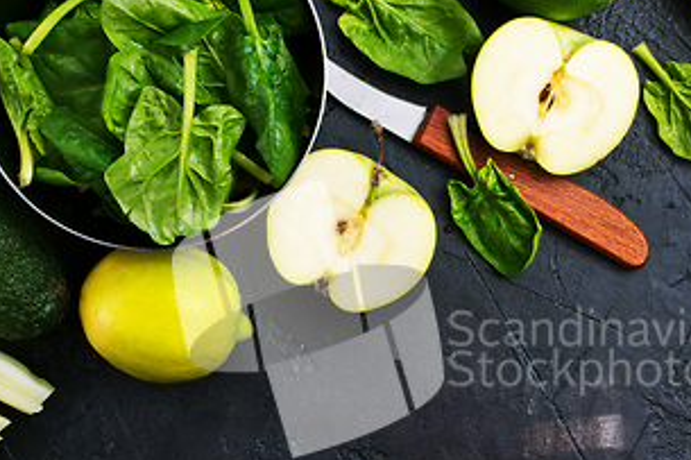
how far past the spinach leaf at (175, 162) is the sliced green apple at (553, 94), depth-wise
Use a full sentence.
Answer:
From the camera, the sliced green apple at (553, 94) is more distant than the spinach leaf at (175, 162) by 2.6 inches.
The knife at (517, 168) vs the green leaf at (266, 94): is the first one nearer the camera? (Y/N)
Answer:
N
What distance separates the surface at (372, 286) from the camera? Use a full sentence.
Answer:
Along the camera's viewing axis, the surface at (372, 286) is 15.6 inches out.
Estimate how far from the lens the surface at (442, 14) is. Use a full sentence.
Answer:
Relative to the camera, the surface at (442, 14) sits at a depth of 15.6 inches.
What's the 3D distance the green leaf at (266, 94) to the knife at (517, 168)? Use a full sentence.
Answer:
As the crow flies, the green leaf at (266, 94) to the knife at (517, 168) is 5.2 inches.
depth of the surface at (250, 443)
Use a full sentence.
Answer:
Along the camera's viewing axis, the surface at (250, 443) is 16.5 inches out.
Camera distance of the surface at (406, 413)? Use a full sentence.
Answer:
Measured from the camera, the surface at (406, 413) is 16.6 inches away.
